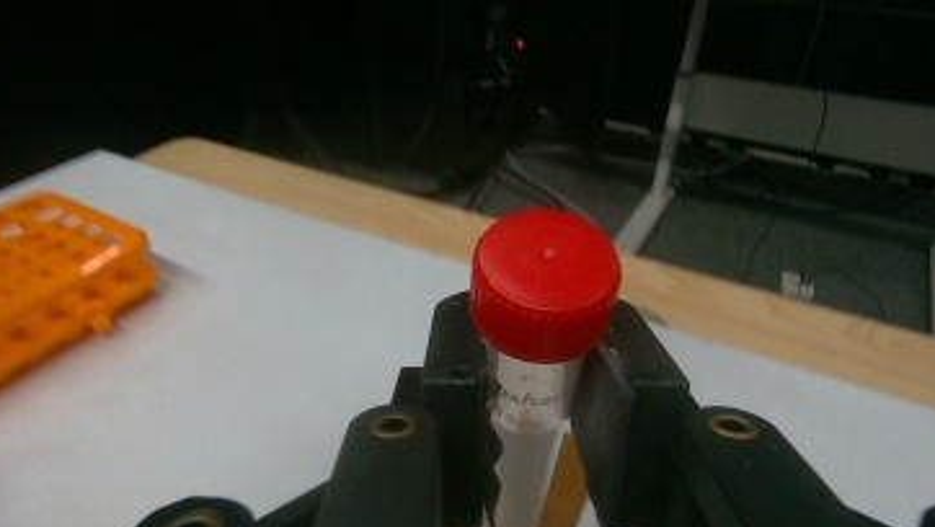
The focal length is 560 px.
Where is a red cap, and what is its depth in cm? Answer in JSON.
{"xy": [546, 264], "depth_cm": 6.8}
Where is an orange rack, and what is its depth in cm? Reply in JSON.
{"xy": [40, 267], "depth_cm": 33.4}
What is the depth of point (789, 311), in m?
0.40
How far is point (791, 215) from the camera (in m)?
1.67
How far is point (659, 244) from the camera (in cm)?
155.8
